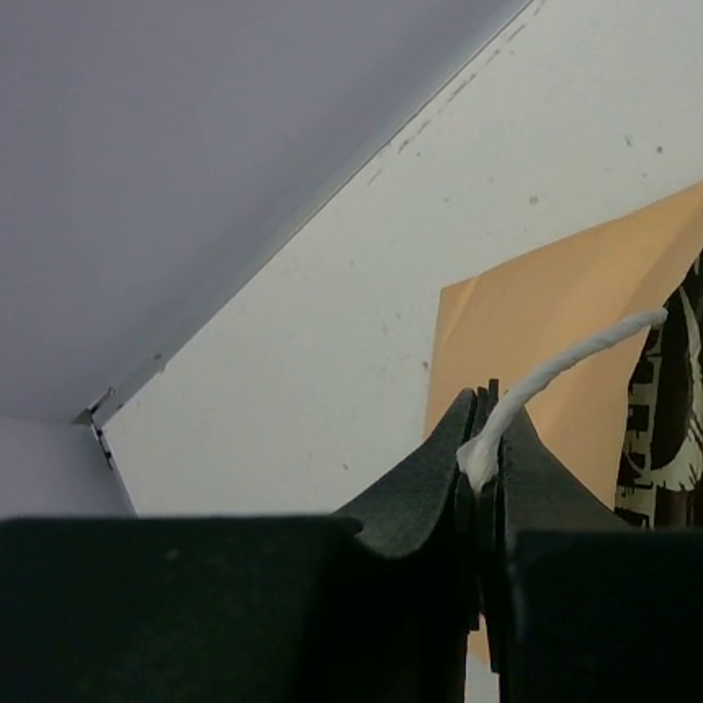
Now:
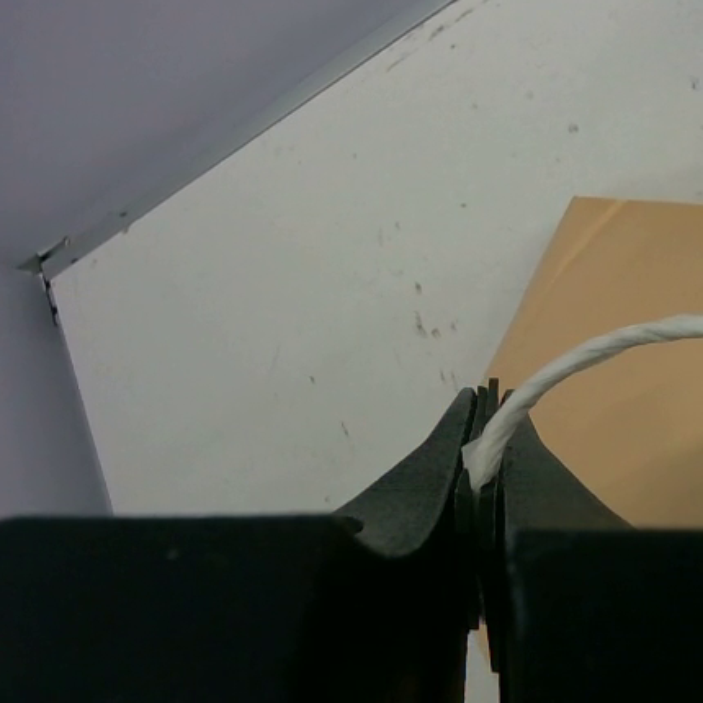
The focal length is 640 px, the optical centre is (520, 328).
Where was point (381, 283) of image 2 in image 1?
[392, 368]
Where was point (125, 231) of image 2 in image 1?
[161, 371]
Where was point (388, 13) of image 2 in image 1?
[360, 139]
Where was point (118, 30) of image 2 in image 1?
[137, 199]
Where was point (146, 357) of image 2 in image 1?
[194, 478]
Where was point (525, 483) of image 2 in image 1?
on the gripper
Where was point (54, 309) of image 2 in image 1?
[108, 454]
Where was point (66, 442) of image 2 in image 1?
hidden
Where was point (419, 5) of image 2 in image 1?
[385, 127]
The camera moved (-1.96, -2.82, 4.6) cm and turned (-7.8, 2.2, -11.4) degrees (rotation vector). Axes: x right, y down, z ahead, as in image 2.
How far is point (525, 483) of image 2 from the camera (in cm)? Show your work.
Same point in image 1: it moves with the camera, so can't triangulate
Depth by eye ≈ 9.3 cm
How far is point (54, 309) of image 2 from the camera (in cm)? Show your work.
Same point in image 1: (108, 454)
Lens distortion: too large to triangulate
Depth by eye ≈ 57.9 cm
